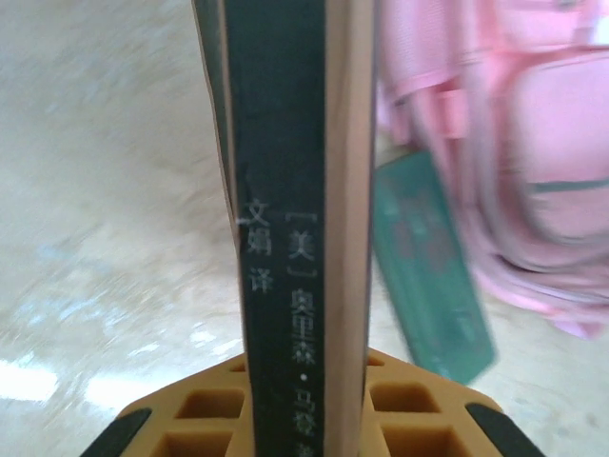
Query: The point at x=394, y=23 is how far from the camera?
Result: about 0.246 metres
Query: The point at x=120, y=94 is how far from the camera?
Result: about 0.216 metres
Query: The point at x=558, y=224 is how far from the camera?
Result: about 0.292 metres
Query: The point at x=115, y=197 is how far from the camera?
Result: about 0.218 metres
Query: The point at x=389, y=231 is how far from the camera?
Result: about 0.278 metres
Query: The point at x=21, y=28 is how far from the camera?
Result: about 0.196 metres
